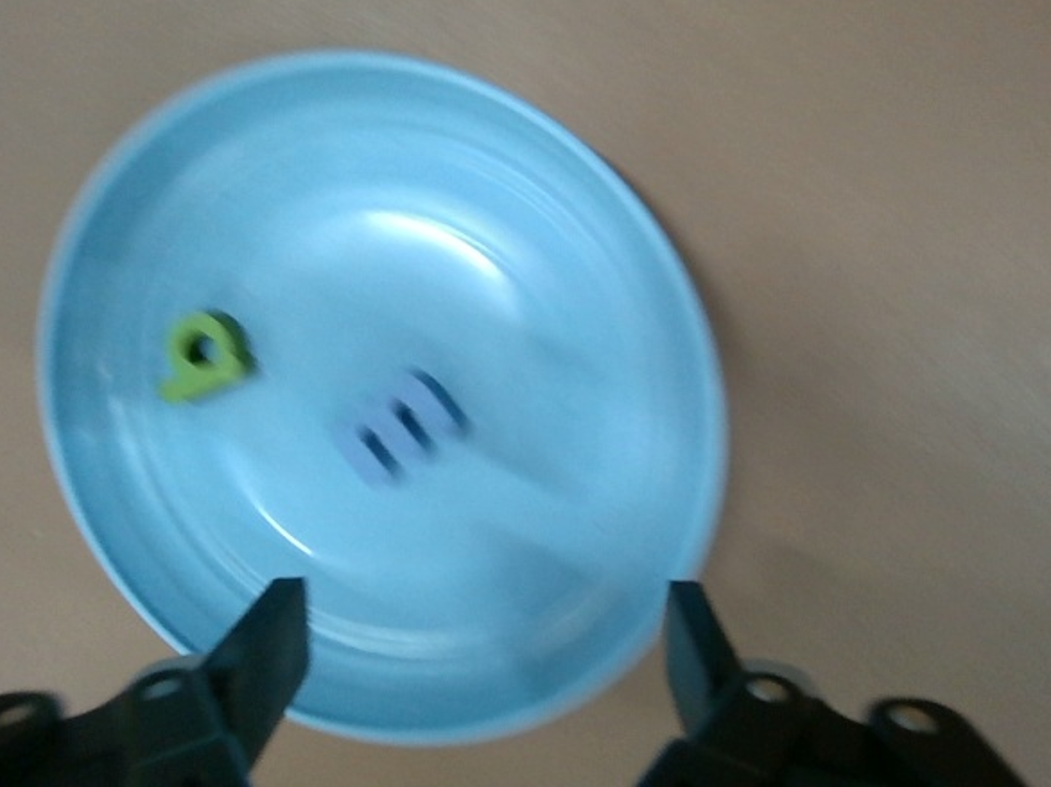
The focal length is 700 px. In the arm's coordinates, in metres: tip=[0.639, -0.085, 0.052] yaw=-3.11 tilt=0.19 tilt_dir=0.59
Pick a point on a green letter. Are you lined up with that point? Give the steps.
Green letter: pixel (207, 355)
Spot straight below the gripper: (520, 541)
Error right in the image ≈ -0.097 m
Error up in the image ≈ 0.056 m
Image right, in the arm's axes = (cos(yaw), sin(yaw)) = (cos(-3.11), sin(-3.11)) = (-1.000, -0.032)
Image up, in the arm's axes = (-sin(yaw), cos(yaw)) = (0.032, -1.000)
Move = error right * image right + error up * image up = -0.097 * (-1.000, -0.032) + 0.056 * (0.032, -1.000) = (0.099, -0.053) m
New position = tip + move = (0.639, -0.085) + (0.099, -0.053) = (0.738, -0.138) m
Distance to move = sqrt(0.099^2 + (-0.053)^2) = 0.112 m
Lined up (within 0.02 m)? 0.112 >= 0.02, so no
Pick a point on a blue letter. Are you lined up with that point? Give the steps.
Blue letter: pixel (402, 425)
Spot straight below the gripper: (520, 541)
Error right in the image ≈ -0.034 m
Error up in the image ≈ 0.036 m
Image right, in the arm's axes = (cos(yaw), sin(yaw)) = (cos(-3.11), sin(-3.11)) = (-1.000, -0.032)
Image up, in the arm's axes = (-sin(yaw), cos(yaw)) = (0.032, -1.000)
Move = error right * image right + error up * image up = -0.034 * (-1.000, -0.032) + 0.036 * (0.032, -1.000) = (0.035, -0.035) m
New position = tip + move = (0.639, -0.085) + (0.035, -0.035) = (0.674, -0.120) m
Distance to move = sqrt(0.035^2 + (-0.035)^2) = 0.049 m
Lined up (within 0.02 m)? 0.049 >= 0.02, so no
